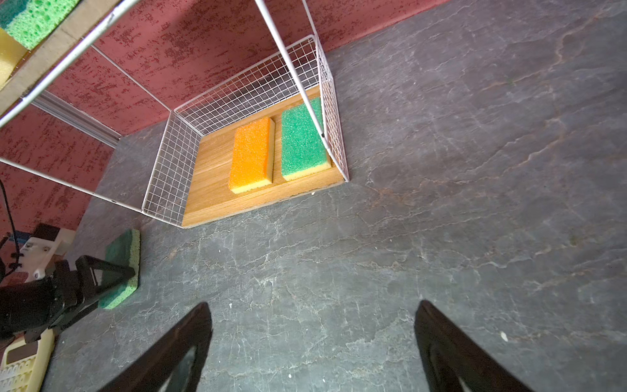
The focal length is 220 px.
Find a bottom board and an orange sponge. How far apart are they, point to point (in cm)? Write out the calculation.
Bottom board: at (214, 203), depth ≈ 36.8 cm
Orange sponge: at (253, 149), depth ≈ 35.1 cm
Gap in the image plane ≈ 10.7 cm
Depth gap = 36.8 - 35.1 = 1.7 cm
Distance = sqrt(gap in the image plane^2 + depth gap^2) = sqrt(10.7^2 + 1.7^2) = 10.8 cm
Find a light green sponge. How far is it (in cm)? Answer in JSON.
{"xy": [122, 249], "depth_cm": 41.1}
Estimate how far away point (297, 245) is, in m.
0.29
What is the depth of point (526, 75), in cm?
25.7
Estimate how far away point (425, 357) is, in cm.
8.7
